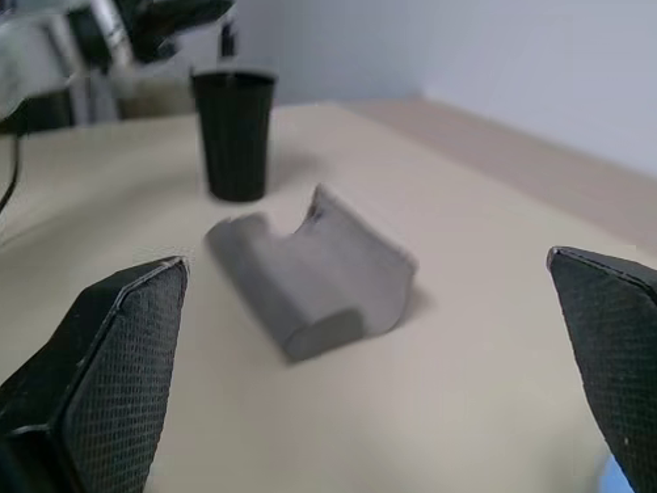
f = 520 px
How far from the camera would you say the spot at pixel column 540, row 485 is?
Answer:
24.7 cm
distance from camera to the spot at pixel column 47, row 36?
Answer:
37.0 cm
camera distance: the spot at pixel column 392, row 260 less than the spot at pixel column 602, row 286? True or false?
Answer:
False
If I'm looking through this camera, how far away is the spot at pixel column 412, row 274?
Answer:
33.7 cm
So is the spot at pixel column 321, row 325 further from the camera than 70 cm, would you say? True or false?
Answer:
False
